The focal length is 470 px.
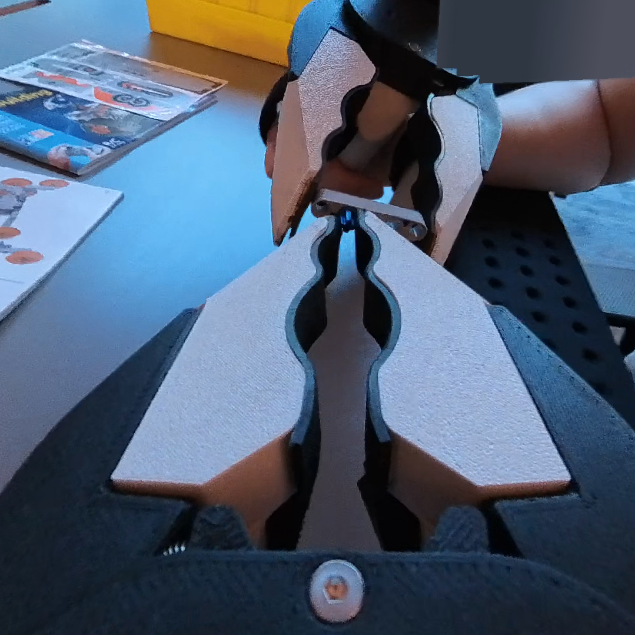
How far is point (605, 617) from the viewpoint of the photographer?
0.050 m

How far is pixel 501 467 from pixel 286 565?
3.2cm

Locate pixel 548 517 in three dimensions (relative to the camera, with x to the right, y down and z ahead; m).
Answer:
(0.030, 0.025, 0.062)

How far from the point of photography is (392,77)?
0.661ft

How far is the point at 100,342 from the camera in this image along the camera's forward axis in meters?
0.237

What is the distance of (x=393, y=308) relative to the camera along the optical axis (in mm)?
95

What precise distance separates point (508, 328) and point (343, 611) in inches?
2.16

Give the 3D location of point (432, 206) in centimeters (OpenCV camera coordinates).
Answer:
(4.1, -4.0, 16.2)

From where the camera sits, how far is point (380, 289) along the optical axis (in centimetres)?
10.0

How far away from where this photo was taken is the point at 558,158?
1.131 feet

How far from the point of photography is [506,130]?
32.7cm

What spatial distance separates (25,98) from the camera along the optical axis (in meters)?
0.387

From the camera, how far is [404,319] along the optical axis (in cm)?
9.2

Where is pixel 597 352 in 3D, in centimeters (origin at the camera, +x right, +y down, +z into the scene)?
(15.3, 1.7, 25.1)

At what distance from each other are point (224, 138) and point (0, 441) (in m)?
0.289

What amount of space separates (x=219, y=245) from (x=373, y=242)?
20.1cm
